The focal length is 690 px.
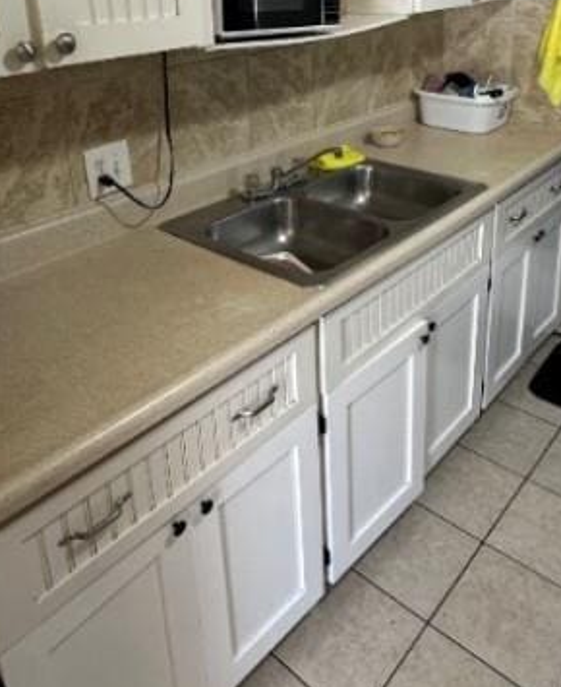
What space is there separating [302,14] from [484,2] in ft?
3.60

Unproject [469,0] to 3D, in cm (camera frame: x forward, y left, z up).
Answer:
(192, -57, 103)

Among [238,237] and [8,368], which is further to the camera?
[238,237]

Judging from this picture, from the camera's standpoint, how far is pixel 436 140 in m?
2.19

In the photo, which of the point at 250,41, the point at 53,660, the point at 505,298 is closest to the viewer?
the point at 53,660

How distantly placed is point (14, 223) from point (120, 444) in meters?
0.62

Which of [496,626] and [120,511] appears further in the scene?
[496,626]

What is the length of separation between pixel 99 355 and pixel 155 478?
220 mm

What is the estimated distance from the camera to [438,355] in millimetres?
1841

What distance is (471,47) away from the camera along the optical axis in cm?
240

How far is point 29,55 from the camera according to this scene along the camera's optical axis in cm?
102

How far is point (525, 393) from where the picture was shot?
2.45 metres

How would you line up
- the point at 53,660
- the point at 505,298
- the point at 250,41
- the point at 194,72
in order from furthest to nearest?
1. the point at 505,298
2. the point at 194,72
3. the point at 250,41
4. the point at 53,660

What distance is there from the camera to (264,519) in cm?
143

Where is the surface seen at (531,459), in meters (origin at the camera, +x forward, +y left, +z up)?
(2.19, -0.76, -0.33)

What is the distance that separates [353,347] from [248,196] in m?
0.54

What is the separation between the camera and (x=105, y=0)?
3.50 feet

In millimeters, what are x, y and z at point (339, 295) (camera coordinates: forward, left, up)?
(1339, -114, 101)

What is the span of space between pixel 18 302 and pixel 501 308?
4.63ft

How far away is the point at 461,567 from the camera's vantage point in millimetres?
1873

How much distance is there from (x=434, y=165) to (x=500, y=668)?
1.25m

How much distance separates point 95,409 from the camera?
3.45 feet

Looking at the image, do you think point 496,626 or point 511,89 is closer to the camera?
point 496,626
